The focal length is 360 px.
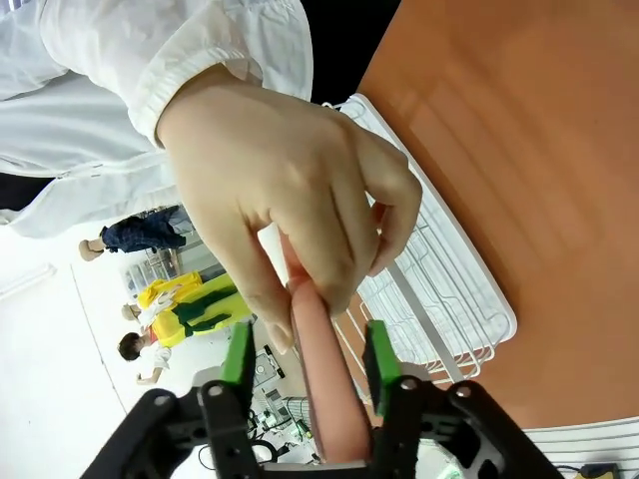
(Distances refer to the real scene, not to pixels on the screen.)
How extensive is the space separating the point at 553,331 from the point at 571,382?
3.11 inches

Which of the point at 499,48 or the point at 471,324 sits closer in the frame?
the point at 499,48

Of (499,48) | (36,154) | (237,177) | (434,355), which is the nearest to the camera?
(237,177)

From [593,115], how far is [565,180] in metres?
0.077

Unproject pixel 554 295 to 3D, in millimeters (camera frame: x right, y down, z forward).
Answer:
(274, 57, 358)

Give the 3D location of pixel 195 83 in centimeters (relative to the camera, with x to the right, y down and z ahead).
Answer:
(-7.3, -9.6, 18.8)

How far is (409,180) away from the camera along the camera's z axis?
0.190 metres

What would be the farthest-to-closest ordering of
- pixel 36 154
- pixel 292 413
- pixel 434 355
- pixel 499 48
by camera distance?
pixel 292 413, pixel 434 355, pixel 36 154, pixel 499 48

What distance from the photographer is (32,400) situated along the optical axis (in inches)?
119.56

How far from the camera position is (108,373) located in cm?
359.6

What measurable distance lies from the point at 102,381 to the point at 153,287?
4.988 ft

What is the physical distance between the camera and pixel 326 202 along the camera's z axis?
17.4cm

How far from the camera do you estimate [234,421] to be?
94mm

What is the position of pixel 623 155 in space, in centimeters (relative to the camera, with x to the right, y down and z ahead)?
(27.4, -8.3, 23.5)

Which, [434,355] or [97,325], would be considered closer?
[434,355]

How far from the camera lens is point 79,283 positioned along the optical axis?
3.915 meters

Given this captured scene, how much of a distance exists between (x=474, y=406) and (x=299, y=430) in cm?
266.7

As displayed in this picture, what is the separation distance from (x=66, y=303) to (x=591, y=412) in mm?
4954

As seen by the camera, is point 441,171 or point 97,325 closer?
point 441,171

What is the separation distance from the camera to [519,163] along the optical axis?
1.134 feet

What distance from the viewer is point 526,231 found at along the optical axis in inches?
14.55

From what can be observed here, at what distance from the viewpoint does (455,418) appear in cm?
9.5

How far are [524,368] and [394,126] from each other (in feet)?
1.288
